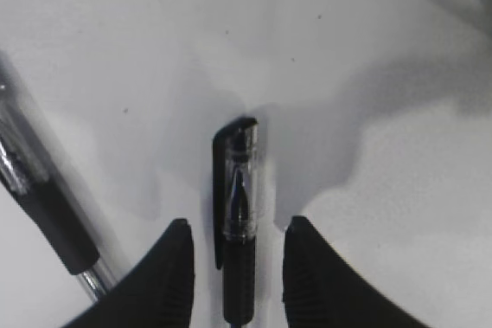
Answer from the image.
(1) Looking at the image, is the pen at (x=24, y=174) situated on the gripper's left or right?
Solution: left
(2) How far ahead of the fingertips, in the direction they point, is the pen at (x=24, y=174)?
Solution: approx. 0.9 cm
(3) how far up or down should you move the gripper, in its own frame, to line up on the pen at (x=24, y=174)?
Solution: up by 1.4 cm
